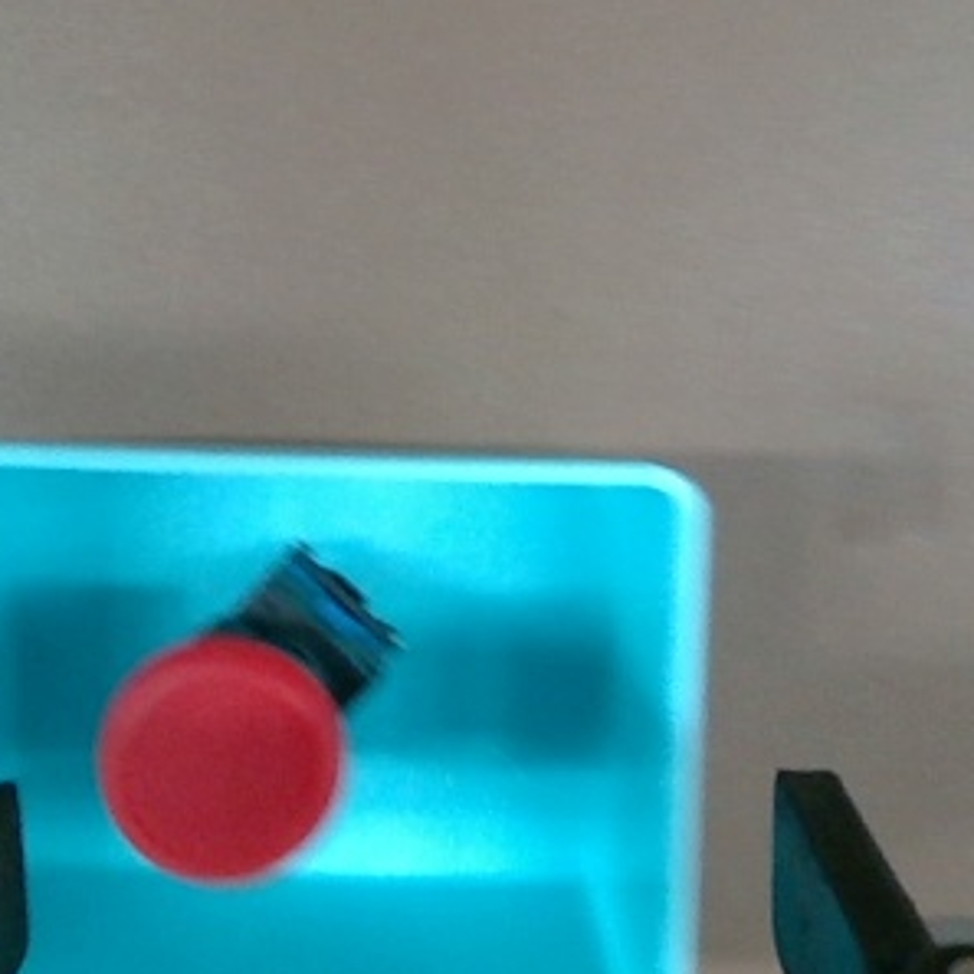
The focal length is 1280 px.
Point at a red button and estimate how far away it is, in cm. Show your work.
Location: (224, 736)
Opposite edges: (134, 842), (306, 671)
Span in pixels = √((306 - 134)² + (842 - 671)²) = 243 px
Actual span ≈ 3.6 cm
Depth = focal length × actual span / span in pixels = 1280 × 3.6 / 243 = 19.0 cm
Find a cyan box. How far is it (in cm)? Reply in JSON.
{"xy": [480, 933], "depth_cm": 25.2}
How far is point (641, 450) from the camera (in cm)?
26.9
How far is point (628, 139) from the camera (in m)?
0.27
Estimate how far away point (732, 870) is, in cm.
27.1
